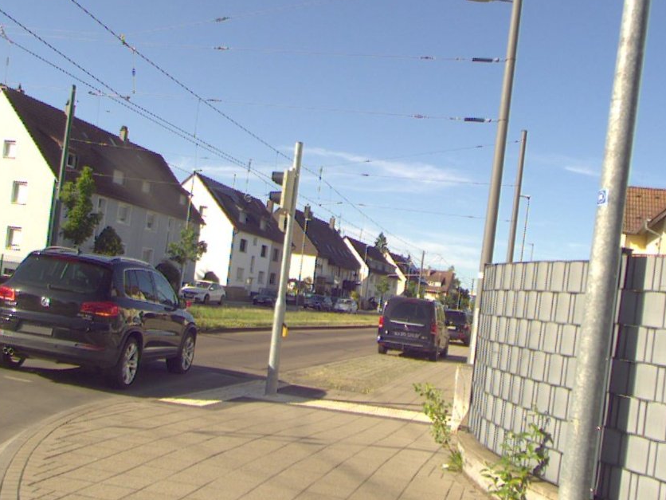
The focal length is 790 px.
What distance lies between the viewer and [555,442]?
5087 millimetres

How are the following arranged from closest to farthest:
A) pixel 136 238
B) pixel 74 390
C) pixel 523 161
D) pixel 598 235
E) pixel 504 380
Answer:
1. pixel 598 235
2. pixel 504 380
3. pixel 74 390
4. pixel 523 161
5. pixel 136 238

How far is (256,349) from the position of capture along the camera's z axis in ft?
66.1

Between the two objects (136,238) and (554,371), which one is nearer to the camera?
(554,371)

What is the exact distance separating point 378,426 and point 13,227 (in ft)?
150

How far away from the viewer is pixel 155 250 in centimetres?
6281

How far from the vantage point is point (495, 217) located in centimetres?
1803

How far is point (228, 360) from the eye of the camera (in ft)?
53.6

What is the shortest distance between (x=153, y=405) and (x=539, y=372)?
5.10 metres

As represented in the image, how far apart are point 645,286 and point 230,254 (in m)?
74.4

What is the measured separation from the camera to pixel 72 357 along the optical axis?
30.2ft

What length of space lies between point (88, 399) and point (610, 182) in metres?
6.86

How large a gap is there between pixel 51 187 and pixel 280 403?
42.6 m

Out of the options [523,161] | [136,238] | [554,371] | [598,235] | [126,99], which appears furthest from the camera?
[136,238]

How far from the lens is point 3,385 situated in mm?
9224

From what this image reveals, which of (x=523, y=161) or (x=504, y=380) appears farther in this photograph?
(x=523, y=161)

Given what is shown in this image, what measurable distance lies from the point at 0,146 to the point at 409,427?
4726 cm

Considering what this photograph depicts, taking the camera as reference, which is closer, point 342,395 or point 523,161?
point 342,395

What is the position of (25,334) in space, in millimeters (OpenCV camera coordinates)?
(-3640, 970, 9245)

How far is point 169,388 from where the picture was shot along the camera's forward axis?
11.1m

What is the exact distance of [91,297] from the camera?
9475 millimetres

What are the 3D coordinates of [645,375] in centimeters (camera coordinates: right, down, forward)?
(178, 69, 448)

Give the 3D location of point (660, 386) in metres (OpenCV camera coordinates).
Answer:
(1.84, 0.74, 4.40)
